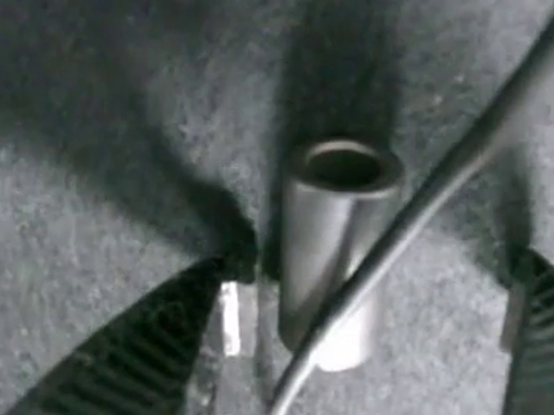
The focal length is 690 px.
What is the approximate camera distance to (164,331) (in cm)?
10.8

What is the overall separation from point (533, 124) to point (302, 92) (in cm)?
4.3

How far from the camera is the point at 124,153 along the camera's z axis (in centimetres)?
13.8

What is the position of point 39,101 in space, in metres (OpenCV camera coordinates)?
(-0.046, -0.020, 0.132)

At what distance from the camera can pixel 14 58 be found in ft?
0.419

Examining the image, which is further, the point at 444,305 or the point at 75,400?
the point at 444,305

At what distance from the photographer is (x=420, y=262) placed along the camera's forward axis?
0.147 m

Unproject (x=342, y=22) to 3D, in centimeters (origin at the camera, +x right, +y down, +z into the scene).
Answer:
(1.2, -3.3, 12.1)

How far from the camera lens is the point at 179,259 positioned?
0.151m

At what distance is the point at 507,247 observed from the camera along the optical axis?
14.4 cm

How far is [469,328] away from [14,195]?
0.102 metres

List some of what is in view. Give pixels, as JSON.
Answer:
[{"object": "dark sleeve", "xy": [331, 236]}, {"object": "thin cable", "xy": [531, 58]}]

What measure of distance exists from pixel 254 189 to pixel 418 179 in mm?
33

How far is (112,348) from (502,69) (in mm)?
81

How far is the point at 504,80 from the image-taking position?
4.91 inches

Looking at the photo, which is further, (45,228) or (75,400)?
(45,228)

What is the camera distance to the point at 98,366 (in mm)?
99
